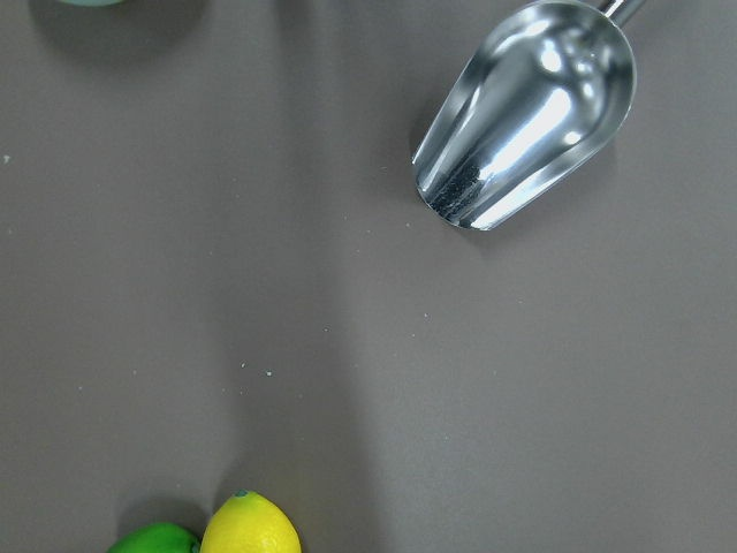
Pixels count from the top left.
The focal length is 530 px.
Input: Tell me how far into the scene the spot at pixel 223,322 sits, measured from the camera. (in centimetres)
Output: ~38.2cm
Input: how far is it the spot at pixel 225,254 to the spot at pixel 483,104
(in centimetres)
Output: ~20.3cm
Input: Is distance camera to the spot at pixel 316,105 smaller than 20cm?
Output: no
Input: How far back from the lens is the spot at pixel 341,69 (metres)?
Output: ~0.369m
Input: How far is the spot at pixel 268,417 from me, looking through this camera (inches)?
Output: ~15.0in
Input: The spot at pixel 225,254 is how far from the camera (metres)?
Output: ~0.380m
